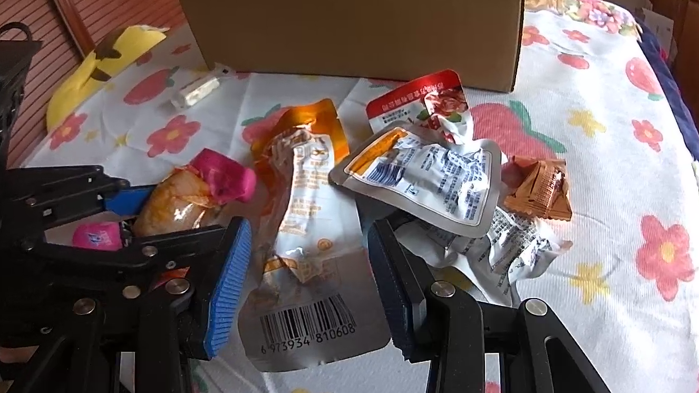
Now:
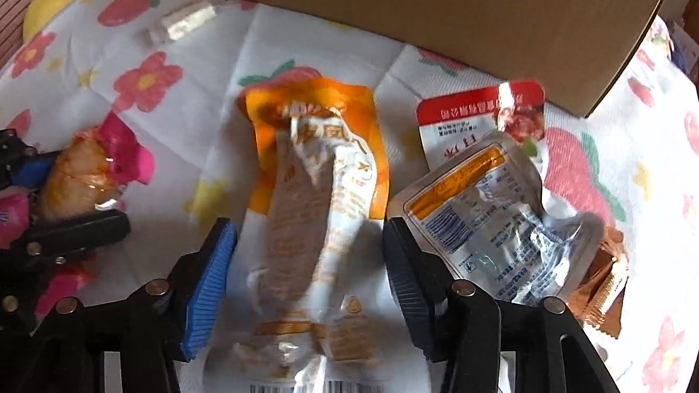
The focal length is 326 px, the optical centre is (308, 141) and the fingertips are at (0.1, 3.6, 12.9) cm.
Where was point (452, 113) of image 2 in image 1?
[390, 105]
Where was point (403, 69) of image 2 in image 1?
[358, 94]
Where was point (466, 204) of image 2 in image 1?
[394, 155]
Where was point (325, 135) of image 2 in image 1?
[290, 144]
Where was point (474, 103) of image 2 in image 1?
[405, 95]
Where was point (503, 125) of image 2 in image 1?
[432, 106]
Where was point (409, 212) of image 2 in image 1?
[351, 171]
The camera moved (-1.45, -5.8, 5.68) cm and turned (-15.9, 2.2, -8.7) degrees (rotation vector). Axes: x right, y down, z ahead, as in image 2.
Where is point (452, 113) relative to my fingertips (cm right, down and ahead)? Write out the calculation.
In image 1: (390, 105)
Lens distortion: small
Without the rotation = (390, 105) rotated by (15.9, -2.2, 8.7) degrees = (394, 22)
Parallax in y = 22 − 113 = -91 px
Pixels from centre = 22 − 141 = -119 px
Depth = (focal length × move down − pixels from centre × move ahead) ÷ parallax = (326 × (-5.8) − (-119) × 5.68) ÷ (-91) = (-1890.8 − (-675.92)) ÷ (-91) = -1214.88 ÷ (-91) = 13.4 cm
Right of the camera ≈ 6.3 cm
Down from the camera ≈ -1.2 cm
Offset = (right, down, depth) − fingertips = (6.3, -1.2, 13.4) − (0.1, 3.6, 12.9) = (6.2, -4.8, 0.5) cm
If I closed now, would that point be between the fingertips? no
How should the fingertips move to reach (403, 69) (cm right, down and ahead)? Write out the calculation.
In image 1: (358, 94)
Lens distortion: small
Without the rotation = (358, 94) rotated by (15.9, -2.2, 8.7) degrees = (363, 4)
Parallax in y = 4 − 69 = -65 px
Pixels from centre = 4 − 141 = -137 px
Depth = (focal length × move down − pixels from centre × move ahead) ÷ parallax = (326 × (-5.8) − (-137) × 5.68) ÷ (-65) = (-1890.8 − (-778.16)) ÷ (-65) = -1112.64 ÷ (-65) = 17.1 cm
Right of the camera ≈ 5.2 cm
Down from the camera ≈ -4.0 cm
Offset = (right, down, depth) − fingertips = (5.2, -4.0, 17.1) − (0.1, 3.6, 12.9) = (5.1, -7.6, 4.2) cm
If I closed now, would that point be between the fingertips? no
